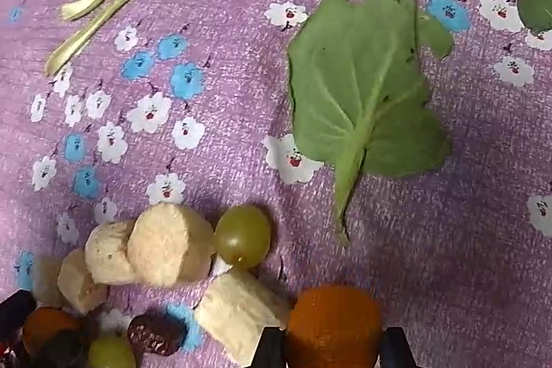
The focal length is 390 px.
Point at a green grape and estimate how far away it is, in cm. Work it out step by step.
Pixel: (241, 229)
Opposite edges: (242, 204), (242, 268)
Size in the image = 268 - 204 = 64 px
Real size ≈ 2.5 cm
Depth = focal length * real size / size in the image = 390 * 2.5 / 64 = 15.2 cm
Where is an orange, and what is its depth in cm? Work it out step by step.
Pixel: (335, 322)
Opposite edges: (287, 330), (377, 346)
Size in the image = sqrt((377 - 287)^2 + (346 - 330)^2) = 91 px
Real size ≈ 2.9 cm
Depth = focal length * real size / size in the image = 390 * 2.9 / 91 = 12.4 cm
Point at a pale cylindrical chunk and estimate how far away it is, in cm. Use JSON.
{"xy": [109, 265], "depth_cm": 14.8}
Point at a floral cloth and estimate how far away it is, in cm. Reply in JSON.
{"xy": [547, 328], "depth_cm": 14.6}
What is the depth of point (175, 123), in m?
0.177
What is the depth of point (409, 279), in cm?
15.7
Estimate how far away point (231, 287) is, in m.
0.141
